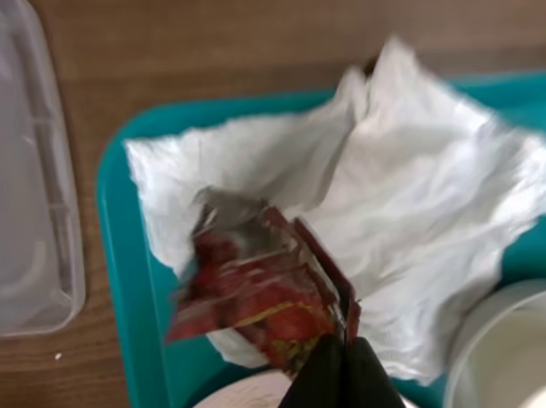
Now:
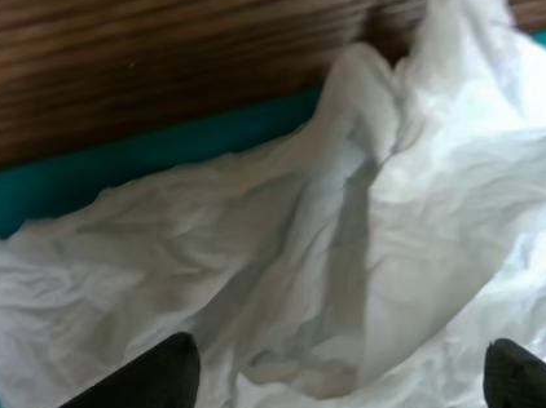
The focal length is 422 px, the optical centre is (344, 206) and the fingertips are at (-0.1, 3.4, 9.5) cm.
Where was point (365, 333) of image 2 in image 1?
[326, 197]
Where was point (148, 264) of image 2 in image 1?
[240, 162]
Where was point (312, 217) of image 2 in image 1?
[324, 150]
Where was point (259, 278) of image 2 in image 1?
[292, 178]
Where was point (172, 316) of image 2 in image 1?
[248, 190]
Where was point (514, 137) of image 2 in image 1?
[426, 127]
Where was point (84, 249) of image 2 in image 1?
[213, 148]
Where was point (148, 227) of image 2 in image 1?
[246, 142]
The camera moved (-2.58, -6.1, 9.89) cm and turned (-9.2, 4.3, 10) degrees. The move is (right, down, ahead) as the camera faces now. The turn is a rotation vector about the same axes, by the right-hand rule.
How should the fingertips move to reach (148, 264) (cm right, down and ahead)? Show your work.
Same point in image 1: (240, 162)
Lens distortion: small
Corrected for the turn = (240, 162) rotated by (9.2, -4.3, -10) degrees = (190, 113)
Parallax in y = 113 - 264 = -151 px
Pixels from centre = 113 - 206 = -93 px
Depth = (focal length * move down - pixels from centre * move ahead) / parallax = (422 * (-6.1) - (-93) * 9.89) / (-151) = (-2574.2 - (-919.77)) / (-151) = -1654.43 / (-151) = 11.0 cm
Right of the camera = (x - centre x) * depth / focal length = (148 - 344) * 11.0 / 422 = -5.1 cm
Down from the camera = (y - centre y) * depth / focal length = (264 - 206) * 11.0 / 422 = 1.5 cm
Offset = (right, down, depth) - fingertips = (-5.1, 1.5, 11.0) - (-0.1, 3.4, 9.5) = (-5.0, -1.9, 1.5) cm
Is that point where the fingertips would close? no
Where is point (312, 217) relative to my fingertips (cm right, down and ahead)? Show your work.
Same point in image 1: (324, 150)
Lens distortion: small
Corrected for the turn = (324, 150) rotated by (9.2, -4.3, -10) degrees = (275, 86)
Parallax in y = 86 - 217 = -131 px
Pixels from centre = 86 - 206 = -120 px
Depth = (focal length * move down - pixels from centre * move ahead) / parallax = (422 * (-6.1) - (-120) * 9.89) / (-131) = (-2574.2 - (-1186.8)) / (-131) = -1387.4 / (-131) = 10.6 cm
Right of the camera = (x - centre x) * depth / focal length = (312 - 344) * 10.6 / 422 = -0.8 cm
Down from the camera = (y - centre y) * depth / focal length = (217 - 206) * 10.6 / 422 = 0.3 cm
Offset = (right, down, depth) - fingertips = (-0.8, 0.3, 10.6) - (-0.1, 3.4, 9.5) = (-0.7, -3.1, 1.1) cm
Is that point where the fingertips would close? no
